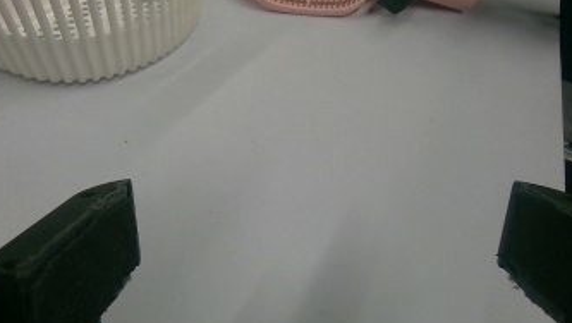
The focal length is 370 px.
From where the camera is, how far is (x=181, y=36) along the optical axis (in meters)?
0.247

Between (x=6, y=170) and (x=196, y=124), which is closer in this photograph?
(x=6, y=170)

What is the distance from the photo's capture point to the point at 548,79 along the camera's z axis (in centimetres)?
30.4

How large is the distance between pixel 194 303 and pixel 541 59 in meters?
0.348

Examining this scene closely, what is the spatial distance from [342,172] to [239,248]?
0.072 m

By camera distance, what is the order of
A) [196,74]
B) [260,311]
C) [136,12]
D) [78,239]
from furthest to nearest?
1. [196,74]
2. [136,12]
3. [260,311]
4. [78,239]

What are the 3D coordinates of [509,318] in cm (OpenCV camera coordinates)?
(9.9, 7.0, 16.3)

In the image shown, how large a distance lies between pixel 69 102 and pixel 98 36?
0.041 m

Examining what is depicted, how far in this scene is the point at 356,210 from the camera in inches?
7.45

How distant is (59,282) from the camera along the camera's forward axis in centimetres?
6.3

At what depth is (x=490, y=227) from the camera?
0.195 meters

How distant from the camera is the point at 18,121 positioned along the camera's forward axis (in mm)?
192

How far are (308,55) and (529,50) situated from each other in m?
0.212

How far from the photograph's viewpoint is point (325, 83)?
0.837 ft

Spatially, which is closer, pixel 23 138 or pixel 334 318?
pixel 334 318

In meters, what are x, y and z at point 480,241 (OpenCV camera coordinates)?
(0.099, 0.041, 0.189)

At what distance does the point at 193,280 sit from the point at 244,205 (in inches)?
1.73

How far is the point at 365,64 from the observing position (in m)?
0.277

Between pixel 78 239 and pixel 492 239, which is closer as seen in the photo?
pixel 78 239

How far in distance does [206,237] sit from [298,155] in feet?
0.229

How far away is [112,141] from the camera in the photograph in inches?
7.62

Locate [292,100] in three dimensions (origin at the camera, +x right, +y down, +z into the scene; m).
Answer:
(0.004, -0.039, 0.238)

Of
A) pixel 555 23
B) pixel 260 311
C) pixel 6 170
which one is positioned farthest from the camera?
pixel 555 23
